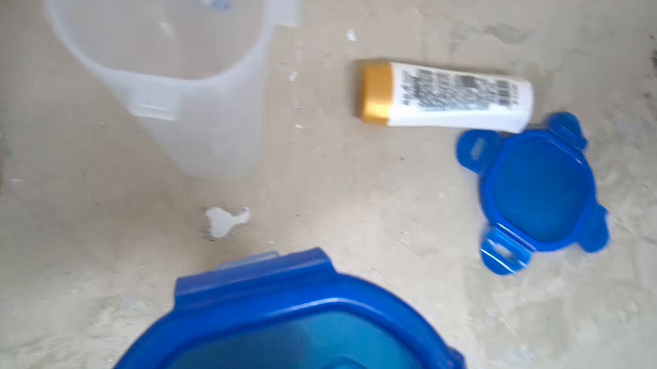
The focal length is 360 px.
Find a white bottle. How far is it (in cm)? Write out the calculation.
Position in the image: (405, 94)
Edge pixels: (359, 92), (533, 102)
Apparent size = sqrt((533 - 359)^2 + (102 - 92)^2) = 174 px
Actual size ≈ 12.3 cm
Depth = focal length * actual size / apparent size = 360 * 12.3 / 174 = 25.4 cm
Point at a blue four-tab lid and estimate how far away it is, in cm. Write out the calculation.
Position in the image: (543, 211)
Edge pixels: (519, 134), (548, 250)
Apparent size = sqrt((548 - 519)^2 + (250 - 134)^2) = 120 px
Actual size ≈ 8.3 cm
Depth = focal length * actual size / apparent size = 360 * 8.3 / 120 = 24.9 cm
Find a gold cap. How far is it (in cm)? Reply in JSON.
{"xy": [377, 72], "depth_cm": 24.9}
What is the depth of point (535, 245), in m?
0.259
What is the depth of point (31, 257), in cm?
24.1
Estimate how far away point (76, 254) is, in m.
0.244
